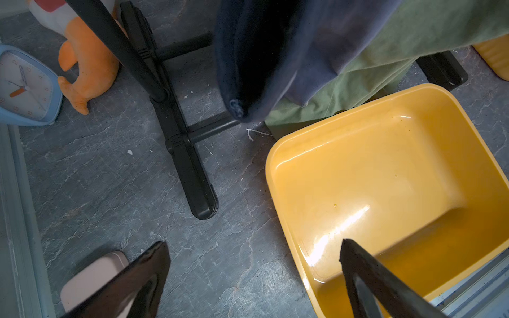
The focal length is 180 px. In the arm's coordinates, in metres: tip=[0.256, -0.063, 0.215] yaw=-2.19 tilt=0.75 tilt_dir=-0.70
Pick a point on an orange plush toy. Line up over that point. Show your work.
Orange plush toy: pixel (83, 49)
Where the gripper would land: (244, 221)
Gap right in the picture: about -0.255 m
Gap up in the picture: about 0.242 m
Picture right, in the arm's axes = (cos(yaw), sin(yaw)) = (cos(-2.19), sin(-2.19)) = (-0.580, -0.814)
Picture up, in the arm's axes = (-sin(yaw), cos(yaw)) = (0.814, -0.580)
Move = gap right * picture right + gap up * picture up = -0.255 * (-0.580, -0.814) + 0.242 * (0.814, -0.580) = (0.345, 0.067) m
Goal = tip + move = (0.256, -0.063) + (0.345, 0.067) = (0.601, 0.004) m
Length of the move = sqrt(0.345^2 + 0.067^2) = 0.351 m
Lined up already (within 0.02 m)? 0.351 >= 0.02, so no
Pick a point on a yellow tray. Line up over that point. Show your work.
Yellow tray: pixel (389, 176)
Where the gripper would land: (244, 221)
Gap right in the picture: about 0.264 m
Gap up in the picture: about 0.071 m
Picture right, in the arm's axes = (cos(yaw), sin(yaw)) = (cos(-2.19), sin(-2.19)) = (-0.580, -0.814)
Picture up, in the arm's axes = (-sin(yaw), cos(yaw)) = (0.814, -0.580)
Move = gap right * picture right + gap up * picture up = 0.264 * (-0.580, -0.814) + 0.071 * (0.814, -0.580) = (-0.095, -0.256) m
Goal = tip + move = (0.256, -0.063) + (-0.095, -0.256) = (0.161, -0.319) m
Length of the move = sqrt((-0.095)^2 + (-0.256)^2) = 0.273 m
Lined up already (within 0.02 m)? 0.273 >= 0.02, so no
